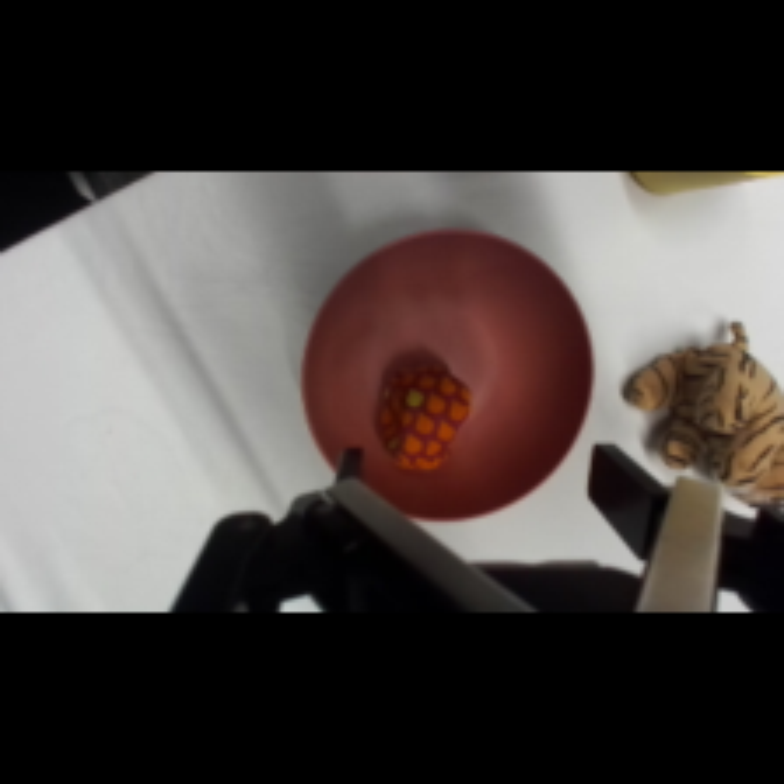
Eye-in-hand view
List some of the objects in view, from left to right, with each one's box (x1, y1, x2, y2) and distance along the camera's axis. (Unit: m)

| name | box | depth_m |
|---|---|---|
| red bowl | [304, 231, 592, 522] | 0.286 |
| orange pinecone-shaped toy | [378, 368, 472, 472] | 0.260 |
| tiger plush toy | [626, 322, 784, 508] | 0.242 |

